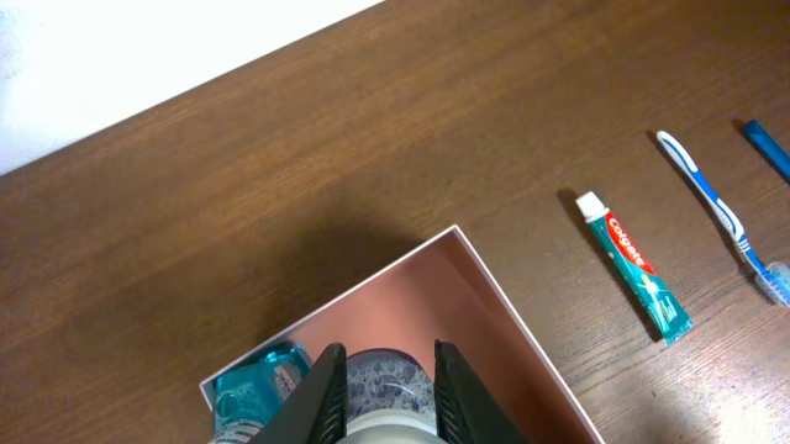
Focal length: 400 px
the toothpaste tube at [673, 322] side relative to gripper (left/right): Right
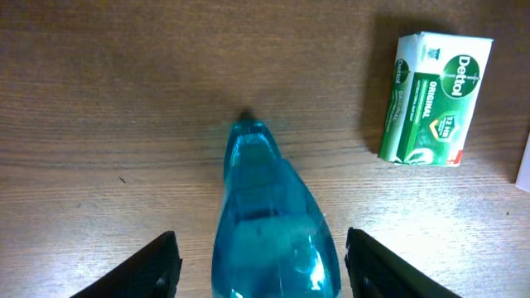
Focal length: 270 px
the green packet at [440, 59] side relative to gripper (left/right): Right
